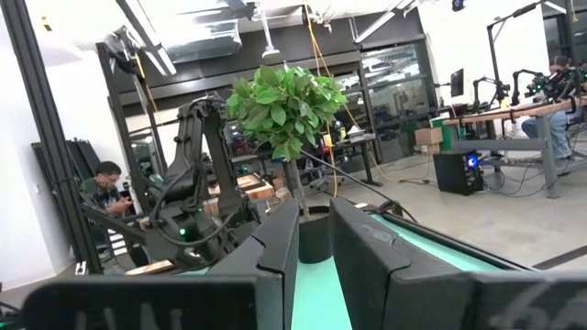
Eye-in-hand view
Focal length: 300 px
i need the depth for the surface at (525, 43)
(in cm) 388.7 cm
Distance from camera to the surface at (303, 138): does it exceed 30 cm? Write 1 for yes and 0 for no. 1
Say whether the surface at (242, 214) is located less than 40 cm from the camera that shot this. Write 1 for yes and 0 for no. 0
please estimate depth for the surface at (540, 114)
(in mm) 2643 mm
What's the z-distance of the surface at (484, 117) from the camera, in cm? 312.3 cm
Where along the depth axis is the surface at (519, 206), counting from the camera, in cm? 260.7 cm
